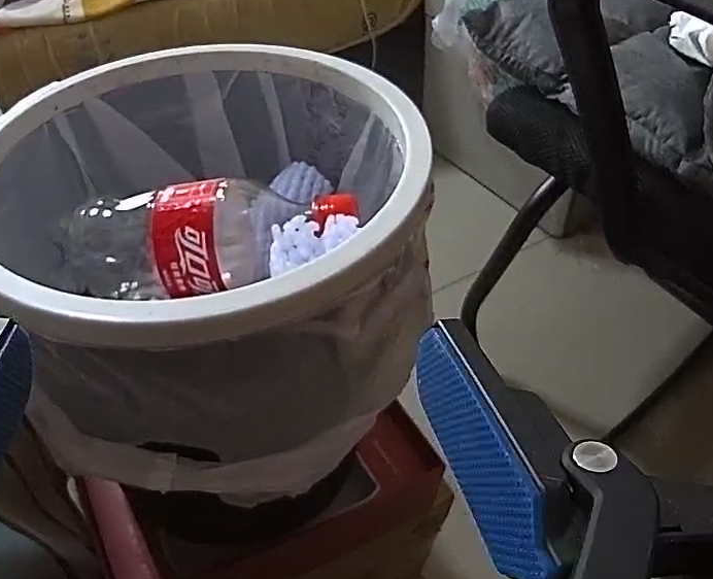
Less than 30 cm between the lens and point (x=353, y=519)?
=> nope
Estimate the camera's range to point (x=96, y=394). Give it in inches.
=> roughly 9.6 in
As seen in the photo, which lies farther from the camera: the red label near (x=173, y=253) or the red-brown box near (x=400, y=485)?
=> the red-brown box
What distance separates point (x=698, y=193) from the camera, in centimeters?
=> roughly 42.6 cm
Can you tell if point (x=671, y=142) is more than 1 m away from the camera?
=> nope
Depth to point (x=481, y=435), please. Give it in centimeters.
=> roughly 9.6 cm
